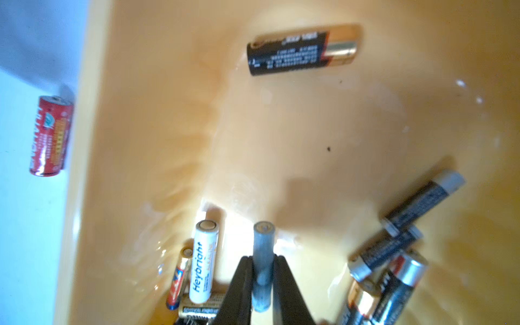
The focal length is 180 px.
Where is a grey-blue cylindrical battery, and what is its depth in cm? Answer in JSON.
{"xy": [447, 182], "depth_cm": 9.1}
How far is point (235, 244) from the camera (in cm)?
11.8
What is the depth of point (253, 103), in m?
0.098
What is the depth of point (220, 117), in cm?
10.2
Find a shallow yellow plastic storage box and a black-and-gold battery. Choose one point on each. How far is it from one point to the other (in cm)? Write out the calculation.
Shallow yellow plastic storage box: pixel (210, 145), depth ≈ 10.6 cm
Black-and-gold battery: pixel (320, 46), depth ≈ 7.9 cm
Difference across the image ≈ 6.7 cm
Depth difference = 10.6 - 7.9 = 2.7 cm
Total distance = sqrt(difference across the image^2 + depth difference^2) = sqrt(6.7^2 + 2.7^2) = 7.2 cm
